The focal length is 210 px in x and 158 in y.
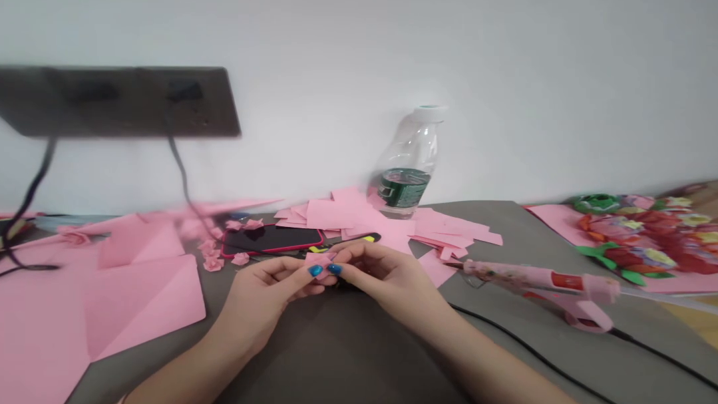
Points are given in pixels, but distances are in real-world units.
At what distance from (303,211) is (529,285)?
0.289 meters

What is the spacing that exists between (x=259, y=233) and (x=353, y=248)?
7.19 inches

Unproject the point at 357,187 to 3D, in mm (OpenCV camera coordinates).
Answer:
(-6, -32, 364)

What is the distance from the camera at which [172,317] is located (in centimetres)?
16.6

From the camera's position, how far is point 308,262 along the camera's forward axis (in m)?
0.193

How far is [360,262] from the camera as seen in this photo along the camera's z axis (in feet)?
0.845

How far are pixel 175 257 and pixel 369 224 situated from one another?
0.290 metres

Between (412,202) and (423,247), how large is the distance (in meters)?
0.091

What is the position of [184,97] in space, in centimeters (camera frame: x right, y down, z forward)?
(-17.4, -14.4, 18.0)

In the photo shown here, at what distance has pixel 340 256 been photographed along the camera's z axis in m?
0.208

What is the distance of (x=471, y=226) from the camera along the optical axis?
395 mm

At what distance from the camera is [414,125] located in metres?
0.275

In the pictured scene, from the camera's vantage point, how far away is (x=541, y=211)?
1.612 feet

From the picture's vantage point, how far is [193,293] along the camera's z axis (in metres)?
0.193

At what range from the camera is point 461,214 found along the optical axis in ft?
1.398

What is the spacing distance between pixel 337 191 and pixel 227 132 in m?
0.200

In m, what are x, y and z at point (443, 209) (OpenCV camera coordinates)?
(0.146, 0.019, 0.435)

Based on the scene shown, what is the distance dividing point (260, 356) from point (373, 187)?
12.44 inches
